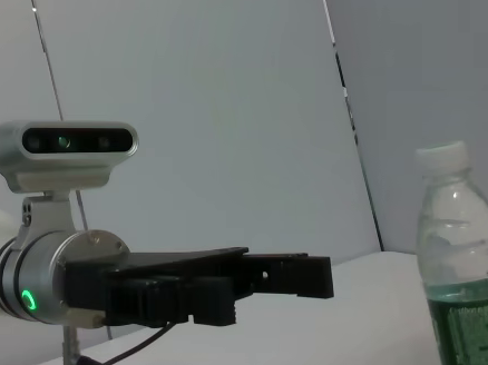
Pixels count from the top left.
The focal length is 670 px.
Camera distance of the bottle? No need to be exact.
Answer: About 0.42 meters.
Give your best guess for how wide the white cap is. No need to be exact.
Answer: About 0.02 meters.
What's the as-the-crow-flies distance from the bottle at (465, 252) to the white cap at (447, 159)? No need to be exact.
Answer: About 0.06 meters.
Estimate depth: the white cap. No need to be exact.
Answer: About 0.43 meters.
